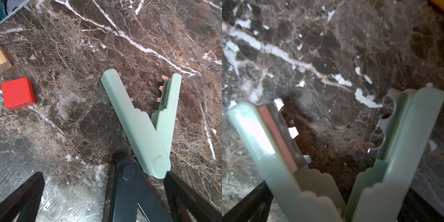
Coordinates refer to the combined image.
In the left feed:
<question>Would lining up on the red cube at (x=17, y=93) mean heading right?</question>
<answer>nope</answer>
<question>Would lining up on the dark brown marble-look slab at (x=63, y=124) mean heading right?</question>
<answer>nope</answer>
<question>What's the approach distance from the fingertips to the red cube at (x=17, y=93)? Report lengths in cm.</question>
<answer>7.8</answer>
